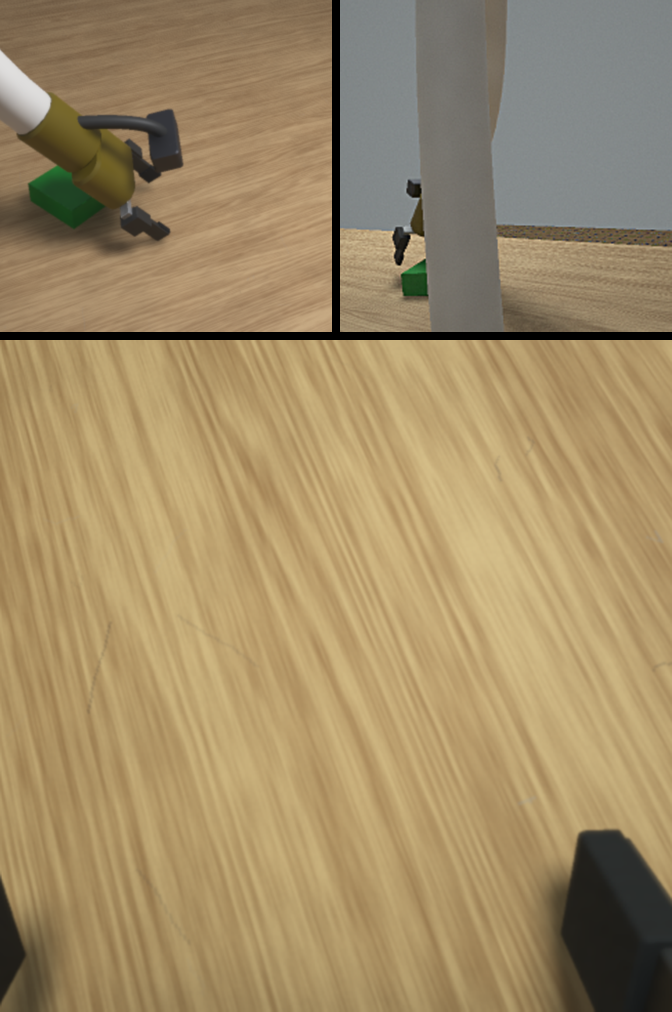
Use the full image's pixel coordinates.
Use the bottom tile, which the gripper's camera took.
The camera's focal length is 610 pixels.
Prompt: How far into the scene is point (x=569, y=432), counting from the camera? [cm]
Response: 12.1 centimeters

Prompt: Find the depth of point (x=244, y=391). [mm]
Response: 134 millimeters

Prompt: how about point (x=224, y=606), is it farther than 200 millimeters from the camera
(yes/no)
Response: no

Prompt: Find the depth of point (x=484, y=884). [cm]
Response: 10.1 centimeters

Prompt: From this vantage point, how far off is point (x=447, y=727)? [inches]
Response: 4.3 inches

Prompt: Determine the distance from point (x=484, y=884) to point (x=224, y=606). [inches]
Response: 2.7 inches

